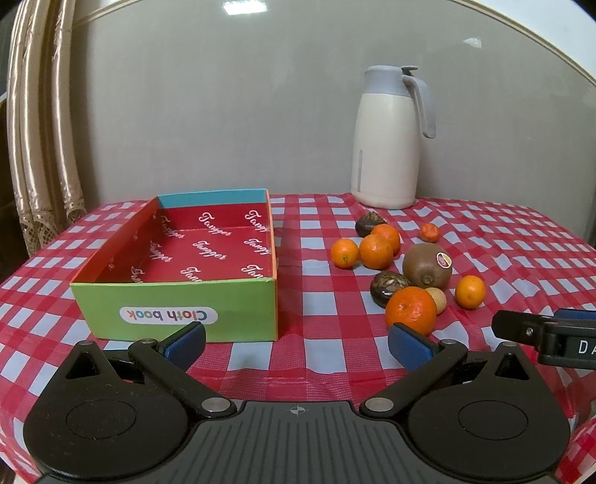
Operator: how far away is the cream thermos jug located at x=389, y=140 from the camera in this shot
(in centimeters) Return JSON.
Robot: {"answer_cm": 41.0}
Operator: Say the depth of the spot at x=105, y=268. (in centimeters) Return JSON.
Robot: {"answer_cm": 21.5}
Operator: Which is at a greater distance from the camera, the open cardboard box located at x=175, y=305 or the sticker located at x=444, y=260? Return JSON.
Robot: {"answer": "sticker"}
